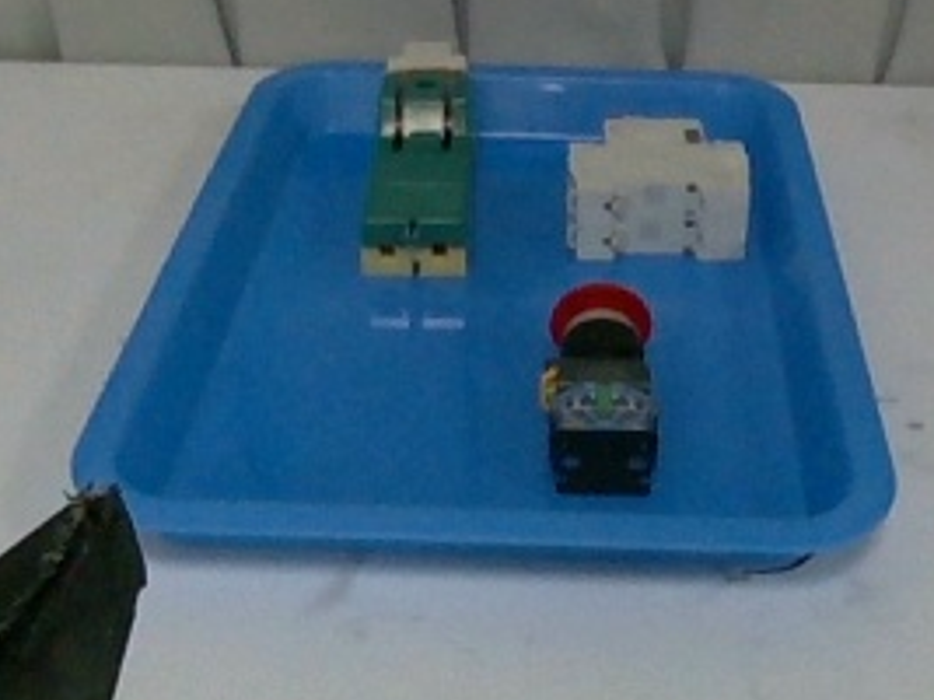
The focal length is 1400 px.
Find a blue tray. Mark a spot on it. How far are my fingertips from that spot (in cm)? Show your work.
Where the fingertips would meet: pixel (675, 511), depth ≈ 10.2 cm
Blue tray: pixel (292, 397), depth ≈ 52.3 cm
Ahead = object depth - fingertip depth = 52.3 - 10.2 = 42.1 cm
Right of the fingertips ≈ -10.6 cm
Down from the fingertips ≈ 4.6 cm
Straight-line distance = √(ahead² + right² + down²) = √(42.1² + (-10.6)² + 4.6²) = 43.7 cm
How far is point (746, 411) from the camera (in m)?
0.518
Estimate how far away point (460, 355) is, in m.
0.546
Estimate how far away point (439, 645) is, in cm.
42.2
